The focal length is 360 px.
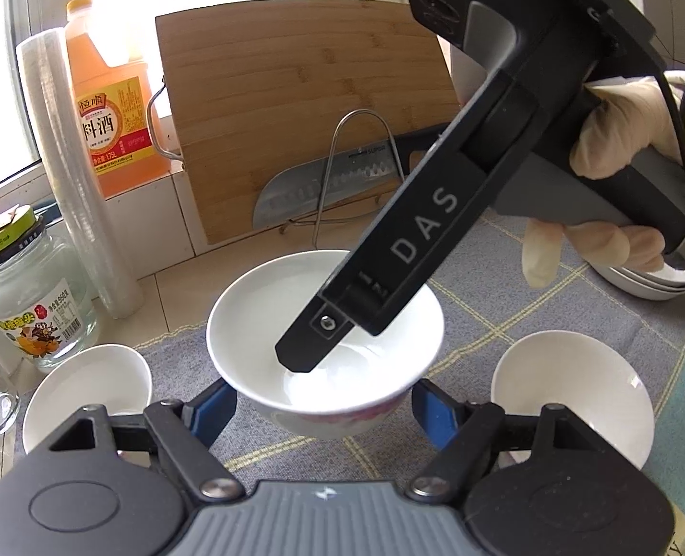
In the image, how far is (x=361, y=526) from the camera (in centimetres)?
4.7

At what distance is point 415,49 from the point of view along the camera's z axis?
1.278 ft

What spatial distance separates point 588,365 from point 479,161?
0.186 metres

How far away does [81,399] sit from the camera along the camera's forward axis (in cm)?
20.2

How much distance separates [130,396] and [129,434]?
17.0 centimetres

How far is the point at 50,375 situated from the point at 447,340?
1.011 ft

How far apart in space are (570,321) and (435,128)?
26.0cm

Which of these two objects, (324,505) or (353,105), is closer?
(324,505)

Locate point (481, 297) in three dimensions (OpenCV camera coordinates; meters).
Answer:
(0.129, 0.017, 0.315)

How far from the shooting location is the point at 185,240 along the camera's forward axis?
1.299 ft

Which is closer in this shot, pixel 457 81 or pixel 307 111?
pixel 307 111

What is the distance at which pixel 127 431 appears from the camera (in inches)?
3.24

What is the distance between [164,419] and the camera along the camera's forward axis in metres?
0.085

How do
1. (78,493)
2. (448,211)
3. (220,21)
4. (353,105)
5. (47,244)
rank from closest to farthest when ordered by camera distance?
(78,493)
(448,211)
(47,244)
(220,21)
(353,105)

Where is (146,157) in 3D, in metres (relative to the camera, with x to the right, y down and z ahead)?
(-0.212, -0.135, 0.333)

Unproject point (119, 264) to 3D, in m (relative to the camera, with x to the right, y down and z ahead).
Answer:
(-0.225, -0.016, 0.311)

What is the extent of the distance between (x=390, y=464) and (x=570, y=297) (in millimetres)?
247

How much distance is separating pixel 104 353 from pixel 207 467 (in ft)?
0.681

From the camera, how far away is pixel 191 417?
0.100 m

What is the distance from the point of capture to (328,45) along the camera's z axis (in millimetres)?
338

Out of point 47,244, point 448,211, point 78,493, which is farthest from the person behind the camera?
point 47,244

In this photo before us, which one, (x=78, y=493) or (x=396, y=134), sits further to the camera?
(x=396, y=134)

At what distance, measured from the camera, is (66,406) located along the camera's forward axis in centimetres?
19.1
